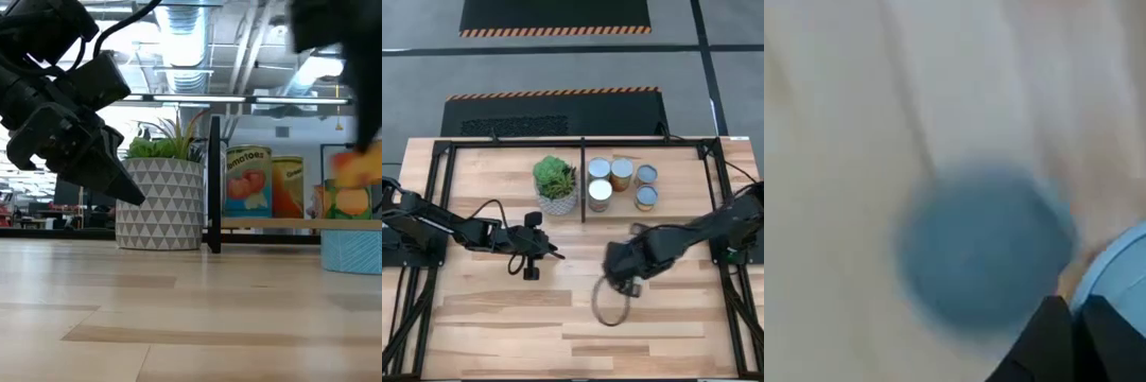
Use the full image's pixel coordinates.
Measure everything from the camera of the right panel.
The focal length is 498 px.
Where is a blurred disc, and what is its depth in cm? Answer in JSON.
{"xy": [985, 248], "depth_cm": 17.6}
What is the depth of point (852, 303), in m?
0.198
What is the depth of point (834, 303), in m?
0.197
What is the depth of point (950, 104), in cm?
19.4
